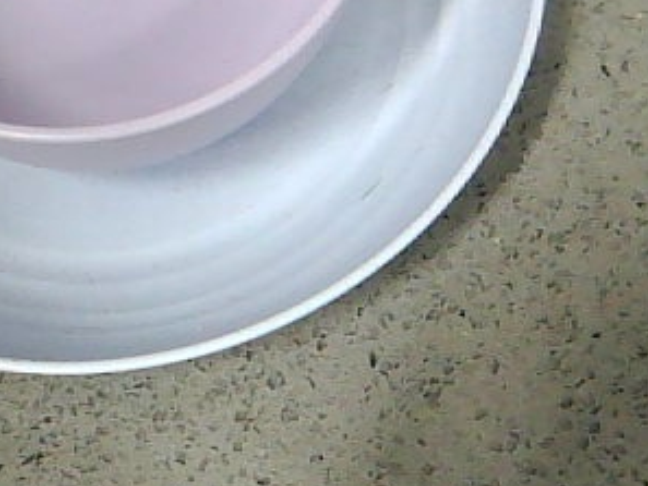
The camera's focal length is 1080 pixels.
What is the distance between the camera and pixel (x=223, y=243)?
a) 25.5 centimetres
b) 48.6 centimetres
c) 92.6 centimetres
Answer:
a)
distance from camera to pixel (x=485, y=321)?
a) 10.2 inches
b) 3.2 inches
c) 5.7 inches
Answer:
a)
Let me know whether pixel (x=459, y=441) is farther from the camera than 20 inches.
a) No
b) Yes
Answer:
a)
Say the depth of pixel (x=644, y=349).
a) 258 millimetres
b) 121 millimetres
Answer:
a)
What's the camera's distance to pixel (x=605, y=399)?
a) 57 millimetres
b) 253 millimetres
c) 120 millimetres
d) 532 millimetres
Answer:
b)
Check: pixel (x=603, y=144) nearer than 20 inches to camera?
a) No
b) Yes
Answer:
b)
